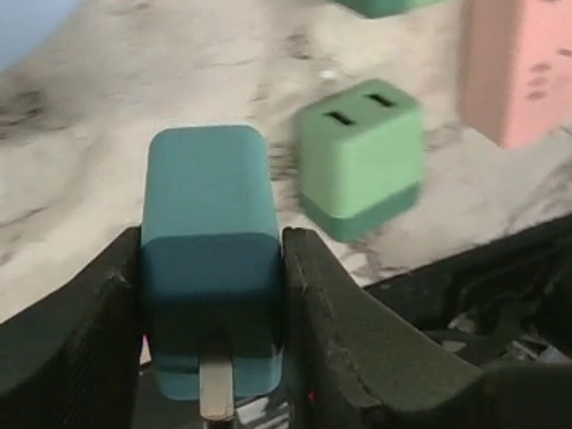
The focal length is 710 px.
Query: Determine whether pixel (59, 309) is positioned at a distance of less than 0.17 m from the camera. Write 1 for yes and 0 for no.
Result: 1
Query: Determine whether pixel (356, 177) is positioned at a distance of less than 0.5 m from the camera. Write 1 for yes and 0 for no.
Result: 1
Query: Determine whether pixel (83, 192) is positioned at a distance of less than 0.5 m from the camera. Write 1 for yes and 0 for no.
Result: 1
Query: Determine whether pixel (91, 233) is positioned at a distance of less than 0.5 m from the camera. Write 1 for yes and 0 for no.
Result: 1
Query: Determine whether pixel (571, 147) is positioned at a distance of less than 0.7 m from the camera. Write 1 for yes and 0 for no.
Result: 1
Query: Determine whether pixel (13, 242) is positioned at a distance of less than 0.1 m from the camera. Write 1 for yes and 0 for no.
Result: 0
